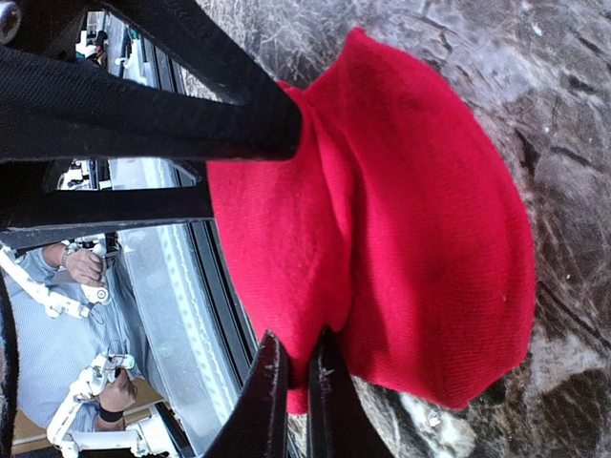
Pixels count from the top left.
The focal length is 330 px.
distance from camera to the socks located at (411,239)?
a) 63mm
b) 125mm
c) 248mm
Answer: a
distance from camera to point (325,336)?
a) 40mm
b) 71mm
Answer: b
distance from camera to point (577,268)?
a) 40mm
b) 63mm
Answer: a
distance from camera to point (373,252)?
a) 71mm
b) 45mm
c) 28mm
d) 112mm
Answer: a
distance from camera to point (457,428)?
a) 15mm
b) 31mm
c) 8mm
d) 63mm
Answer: d
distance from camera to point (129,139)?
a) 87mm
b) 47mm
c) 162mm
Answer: b
